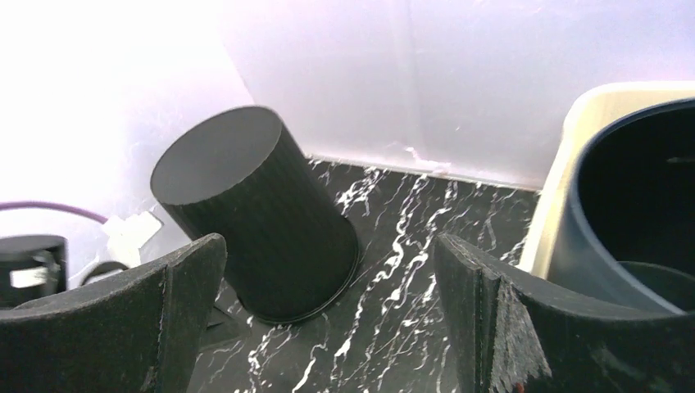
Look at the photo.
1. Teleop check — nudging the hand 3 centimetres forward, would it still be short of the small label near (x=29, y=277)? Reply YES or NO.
YES
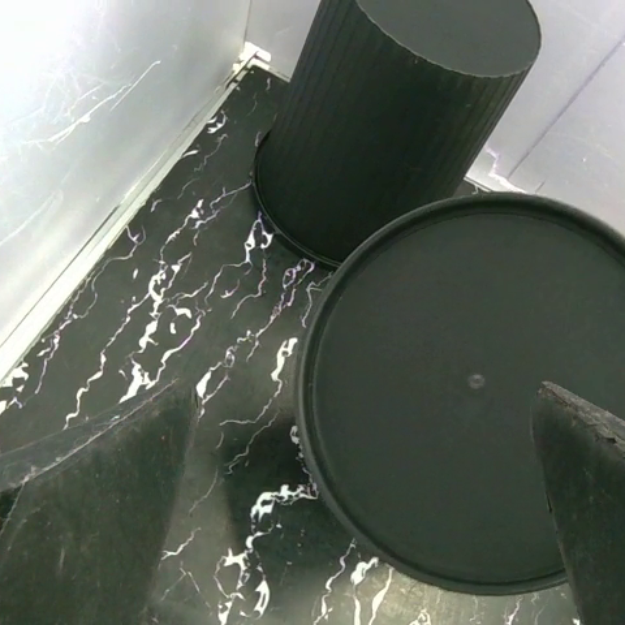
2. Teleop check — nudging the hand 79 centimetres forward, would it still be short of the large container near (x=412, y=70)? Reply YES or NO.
NO
